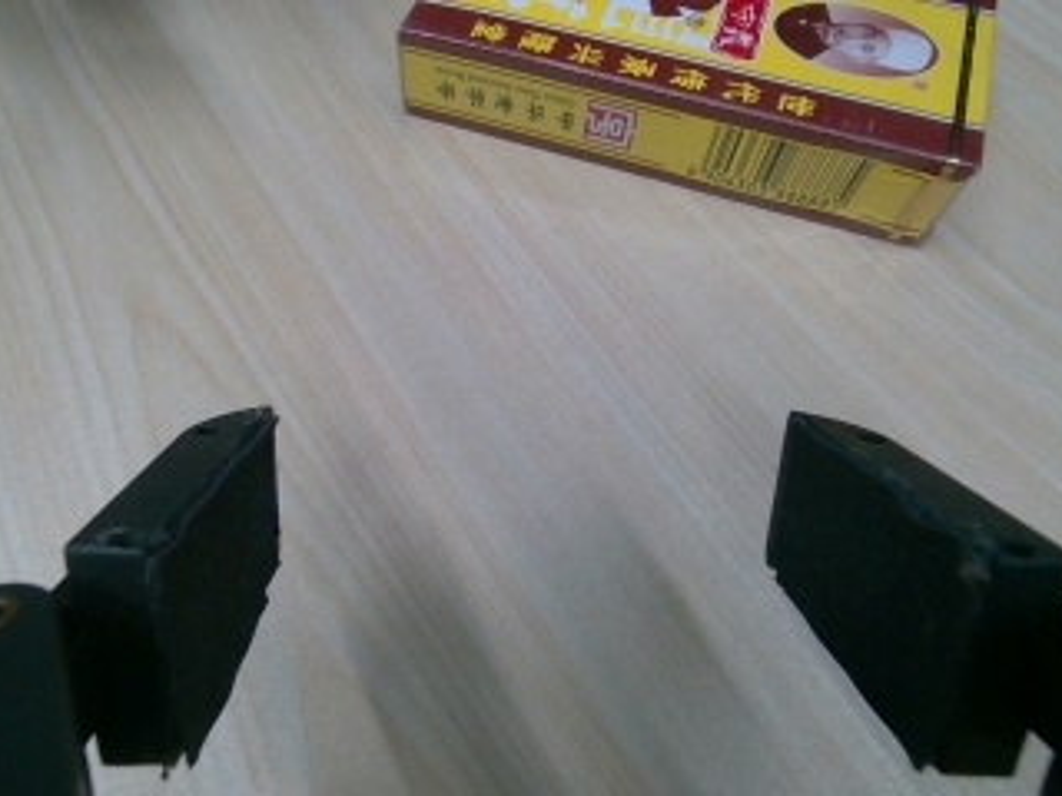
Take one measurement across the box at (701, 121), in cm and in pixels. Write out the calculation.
True span ≈ 11.1 cm
Endpoints: (449, 121), (987, 121)
Span in the image = 987 - 449 = 538 px
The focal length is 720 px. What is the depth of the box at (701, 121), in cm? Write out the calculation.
Depth = focal length · true span / span in the image = 720 · 11.1 / 538 = 14.9 cm
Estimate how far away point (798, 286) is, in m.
0.151
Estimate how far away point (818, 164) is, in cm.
14.7
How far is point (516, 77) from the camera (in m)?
0.156
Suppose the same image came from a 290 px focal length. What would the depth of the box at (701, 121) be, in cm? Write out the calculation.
Depth = focal length · true span / span in the image = 290 · 11.1 / 538 = 6.0 cm
